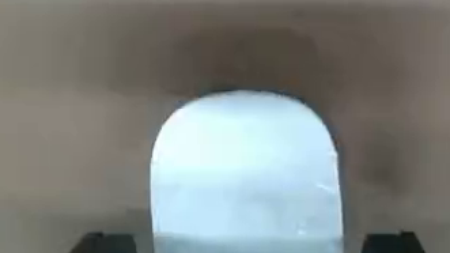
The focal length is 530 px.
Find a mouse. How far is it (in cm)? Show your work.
Pixel: (245, 178)
Opposite edges: (154, 245), (342, 241)
Size in pixels = sqrt((342 - 154)^2 + (245 - 241)^2) = 188 px
Real size ≈ 5.8 cm
Depth = focal length * real size / size in pixels = 530 * 5.8 / 188 = 16.4 cm
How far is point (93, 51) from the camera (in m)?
0.167
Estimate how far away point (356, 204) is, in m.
0.172
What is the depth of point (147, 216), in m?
0.181
